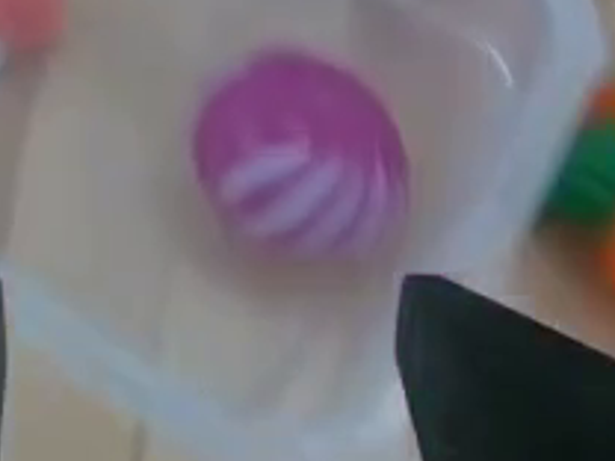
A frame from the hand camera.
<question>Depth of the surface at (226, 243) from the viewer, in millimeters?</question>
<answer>About 256 millimeters</answer>
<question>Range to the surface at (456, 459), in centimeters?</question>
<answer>About 9.8 centimeters</answer>
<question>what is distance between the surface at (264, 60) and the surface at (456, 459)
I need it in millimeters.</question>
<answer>About 147 millimeters</answer>
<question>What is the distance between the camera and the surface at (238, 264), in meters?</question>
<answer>About 0.255 meters</answer>
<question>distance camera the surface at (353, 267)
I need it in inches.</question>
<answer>About 10.3 inches</answer>
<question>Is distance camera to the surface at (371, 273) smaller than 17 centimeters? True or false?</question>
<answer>False</answer>
